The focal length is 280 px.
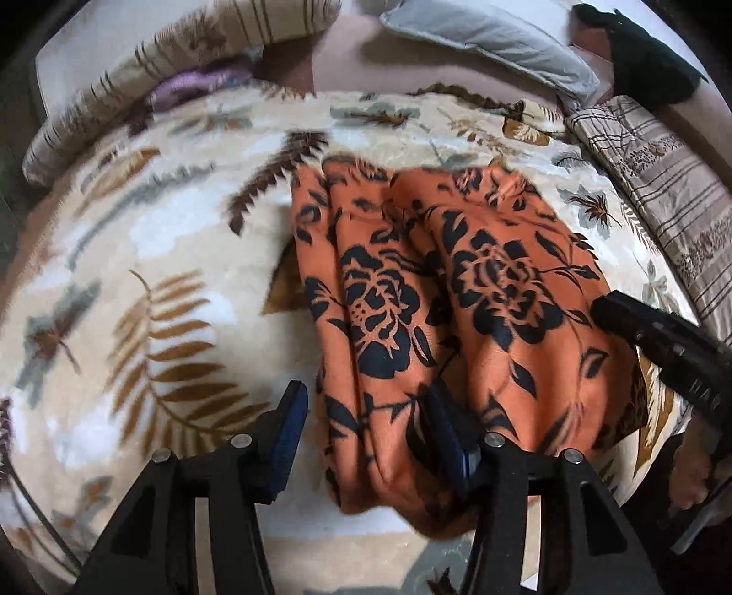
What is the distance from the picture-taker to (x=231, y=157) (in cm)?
28.3

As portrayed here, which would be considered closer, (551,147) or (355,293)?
(355,293)

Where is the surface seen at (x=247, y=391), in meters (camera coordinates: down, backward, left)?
(0.046, -0.154, 0.071)

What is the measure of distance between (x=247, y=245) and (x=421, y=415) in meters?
0.189

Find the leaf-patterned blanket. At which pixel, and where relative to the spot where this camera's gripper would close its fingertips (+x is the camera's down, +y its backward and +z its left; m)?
(151, 293), offset (-0.052, -0.048, 0.172)

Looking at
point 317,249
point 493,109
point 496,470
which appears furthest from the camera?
point 493,109

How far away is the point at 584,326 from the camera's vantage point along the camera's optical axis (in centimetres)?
11.5

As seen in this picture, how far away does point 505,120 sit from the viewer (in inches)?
16.69

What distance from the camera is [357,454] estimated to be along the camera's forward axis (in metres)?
0.095

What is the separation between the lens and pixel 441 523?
0.071 meters

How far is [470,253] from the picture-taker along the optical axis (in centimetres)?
13.1

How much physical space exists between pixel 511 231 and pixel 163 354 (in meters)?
0.246

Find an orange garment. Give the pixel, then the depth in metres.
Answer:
[439, 293], 0.138 metres

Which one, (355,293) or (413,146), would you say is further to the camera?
(413,146)

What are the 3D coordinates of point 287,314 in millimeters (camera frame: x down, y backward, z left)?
(-1, -184, 53)

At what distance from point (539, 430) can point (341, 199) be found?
170 mm

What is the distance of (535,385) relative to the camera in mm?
104

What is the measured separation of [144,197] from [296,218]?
24.1 centimetres

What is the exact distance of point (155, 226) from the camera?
0.215 meters
